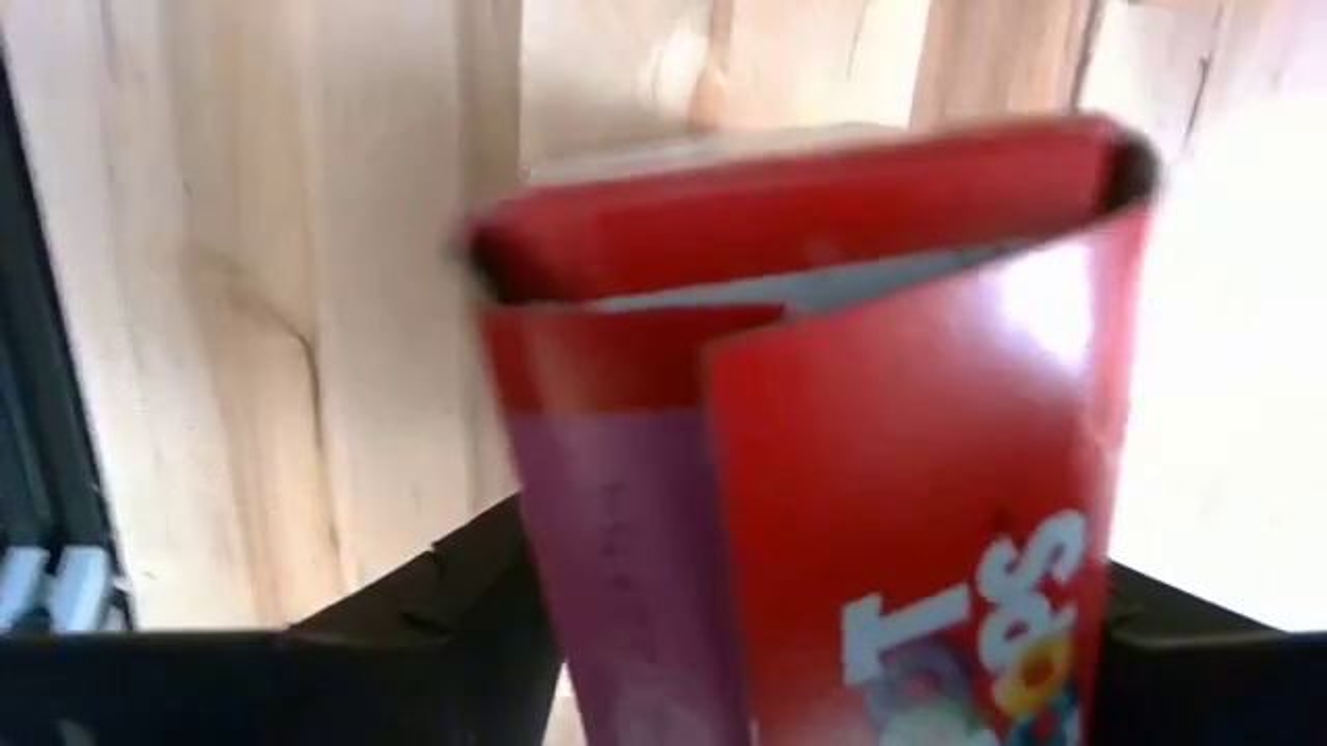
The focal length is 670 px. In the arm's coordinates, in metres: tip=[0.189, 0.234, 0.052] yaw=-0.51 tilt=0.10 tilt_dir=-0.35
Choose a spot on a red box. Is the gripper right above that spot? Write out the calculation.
Red box: at (817, 479)
Where the gripper would land: (694, 366)
Offset right in the picture ≈ -0.006 m, ignoring height (the point only appears right of the landing spot because of the viewpoint)
Offset up in the picture ≈ 0.031 m, ignoring height (the point only appears below the landing spot because of the viewpoint)
Picture right, in the arm's axes = (cos(yaw), sin(yaw)) = (cos(-0.51), sin(-0.51)) = (0.873, -0.488)
Picture up, in the arm's axes = (-sin(yaw), cos(yaw)) = (0.488, 0.873)
Move = offset right × picture right + offset up × picture up = -0.006 × (0.873, -0.488) + 0.031 × (0.488, 0.873) = (0.010, 0.030) m
New position = tip + move = (0.189, 0.234) + (0.010, 0.030) = (0.199, 0.264) m
Distance to move = √(0.010² + 0.030²) = 0.032 m
Lined up (within 0.02 m)? 0.032 ≥ 0.02, so no
